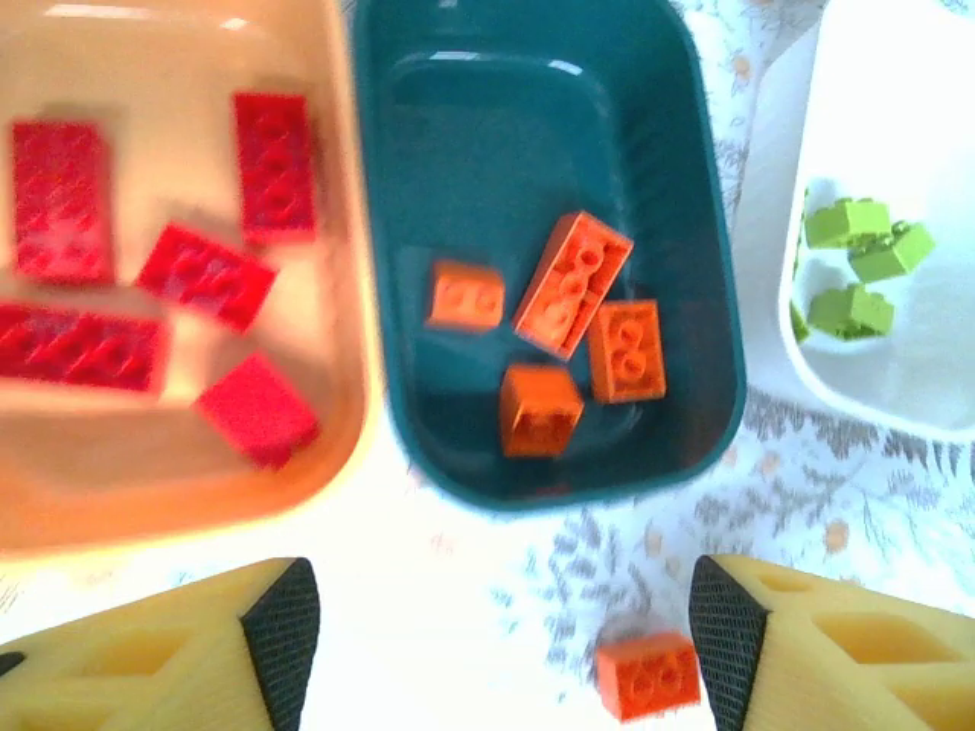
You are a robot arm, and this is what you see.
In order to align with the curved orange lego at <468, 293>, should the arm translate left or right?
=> Left
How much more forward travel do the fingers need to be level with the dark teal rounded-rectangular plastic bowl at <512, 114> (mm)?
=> Roughly 279 mm
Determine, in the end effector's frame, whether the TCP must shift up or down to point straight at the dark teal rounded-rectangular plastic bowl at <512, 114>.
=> Up
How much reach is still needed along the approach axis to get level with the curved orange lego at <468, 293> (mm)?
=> Roughly 192 mm
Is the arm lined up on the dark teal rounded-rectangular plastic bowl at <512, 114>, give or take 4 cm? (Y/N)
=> N
